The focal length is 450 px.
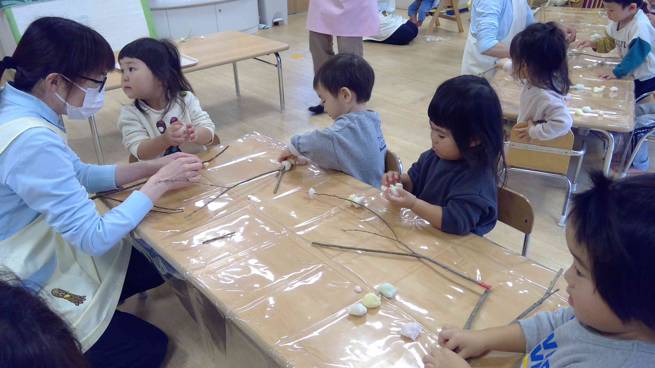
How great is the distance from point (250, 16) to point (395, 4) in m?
2.96

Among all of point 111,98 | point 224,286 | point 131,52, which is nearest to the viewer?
point 224,286

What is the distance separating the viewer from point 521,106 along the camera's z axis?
216cm

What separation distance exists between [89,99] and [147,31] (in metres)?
2.84

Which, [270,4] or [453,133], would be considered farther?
[270,4]

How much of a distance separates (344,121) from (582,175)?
6.30 feet

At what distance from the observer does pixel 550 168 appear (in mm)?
2255

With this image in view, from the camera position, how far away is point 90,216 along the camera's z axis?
3.88 feet

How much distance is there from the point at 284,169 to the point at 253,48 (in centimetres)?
222

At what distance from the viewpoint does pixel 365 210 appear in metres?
1.33

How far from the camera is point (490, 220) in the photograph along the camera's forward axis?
1331mm

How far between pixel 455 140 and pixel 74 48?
1.10 metres

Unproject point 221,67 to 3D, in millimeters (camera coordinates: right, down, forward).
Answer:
(-1199, -1322, 5096)

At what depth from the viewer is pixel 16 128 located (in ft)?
3.66

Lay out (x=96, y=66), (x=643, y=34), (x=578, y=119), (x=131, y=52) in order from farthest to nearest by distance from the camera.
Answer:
(x=643, y=34), (x=578, y=119), (x=131, y=52), (x=96, y=66)

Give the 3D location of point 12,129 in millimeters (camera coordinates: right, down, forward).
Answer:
(-776, -134, 1113)

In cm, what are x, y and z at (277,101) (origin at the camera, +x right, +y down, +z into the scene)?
(-46, -75, 409)

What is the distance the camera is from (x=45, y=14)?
360cm

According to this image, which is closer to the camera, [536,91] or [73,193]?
[73,193]

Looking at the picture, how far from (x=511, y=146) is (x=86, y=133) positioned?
3133 mm

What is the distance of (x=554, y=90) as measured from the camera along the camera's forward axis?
2055mm

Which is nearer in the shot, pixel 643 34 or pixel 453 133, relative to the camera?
pixel 453 133

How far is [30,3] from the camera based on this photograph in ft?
11.9
